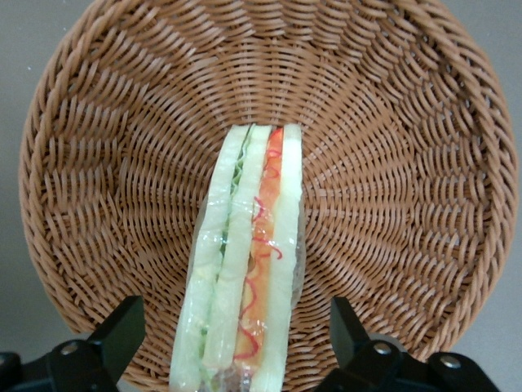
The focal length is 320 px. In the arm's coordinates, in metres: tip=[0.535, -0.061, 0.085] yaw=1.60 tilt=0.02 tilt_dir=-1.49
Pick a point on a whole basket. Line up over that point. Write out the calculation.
Whole basket: at (392, 93)
Where the gripper would land: (239, 301)
Error right in the image ≈ 0.098 m
Error up in the image ≈ 0.113 m
Image right, in the arm's axes = (cos(yaw), sin(yaw)) = (cos(1.60), sin(1.60)) = (-0.029, 1.000)
Image up, in the arm's axes = (-sin(yaw), cos(yaw)) = (-1.000, -0.029)
Move = error right × image right + error up × image up = 0.098 × (-0.029, 1.000) + 0.113 × (-1.000, -0.029) = (-0.116, 0.095) m
New position = tip + move = (0.535, -0.061) + (-0.116, 0.095) = (0.419, 0.034) m
Distance to move = √((-0.116)² + 0.095²) = 0.150 m
Lined up before the move (within 0.02 m)? 0.150 ≥ 0.02, so no
